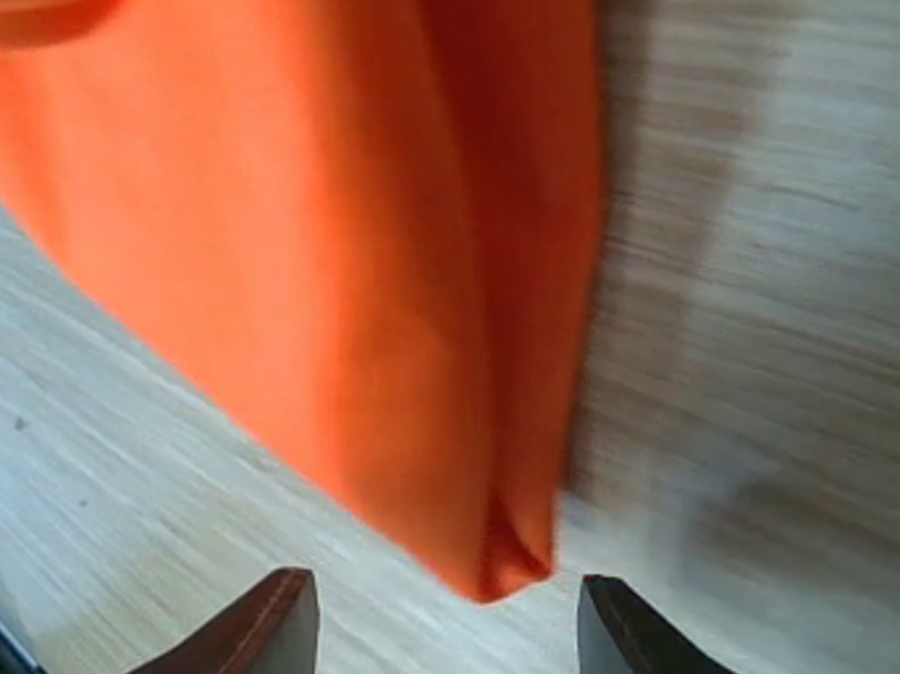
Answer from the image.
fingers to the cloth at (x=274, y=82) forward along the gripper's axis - 3.3 cm
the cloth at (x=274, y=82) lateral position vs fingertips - Left: 2.0 cm
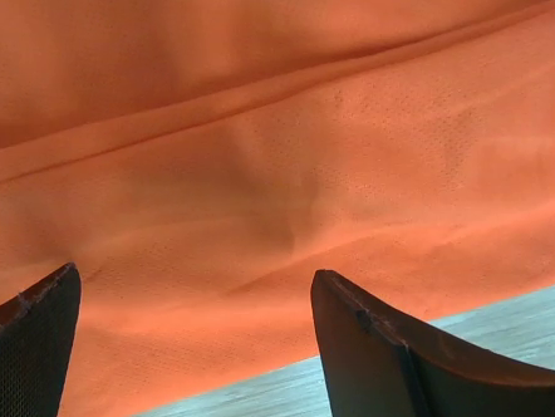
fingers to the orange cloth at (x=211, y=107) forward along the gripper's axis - 3.5 cm
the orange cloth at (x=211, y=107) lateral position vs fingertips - Right: 0.4 cm
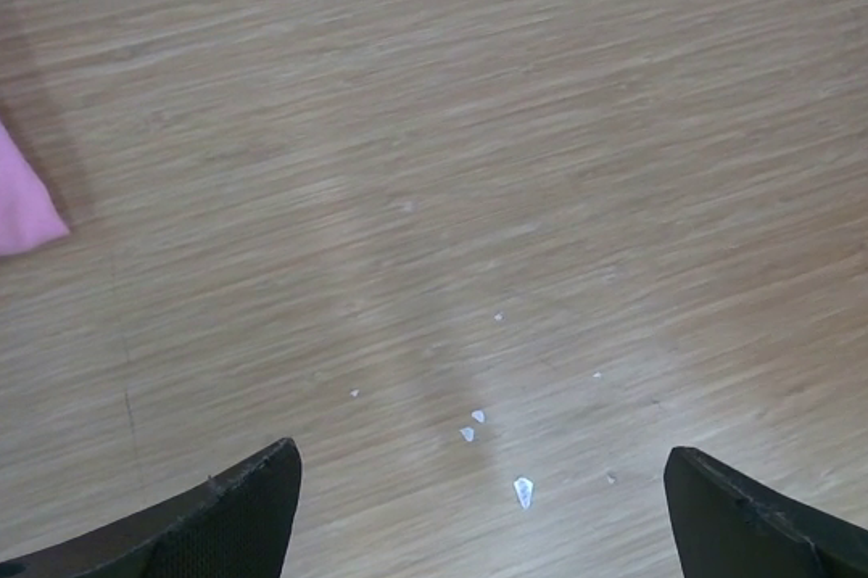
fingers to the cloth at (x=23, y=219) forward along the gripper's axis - 14.1 cm
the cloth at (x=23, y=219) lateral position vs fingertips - Left: 19.7 cm
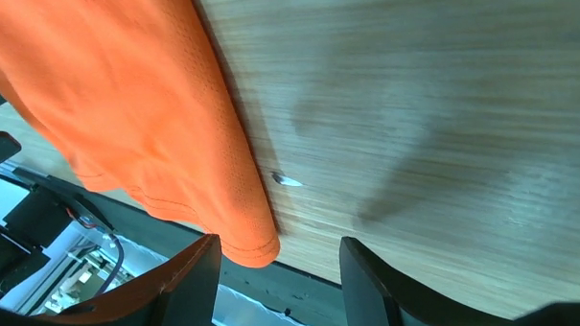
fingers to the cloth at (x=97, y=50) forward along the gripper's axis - 4.4 cm
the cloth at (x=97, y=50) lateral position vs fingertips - Left: 6.6 cm
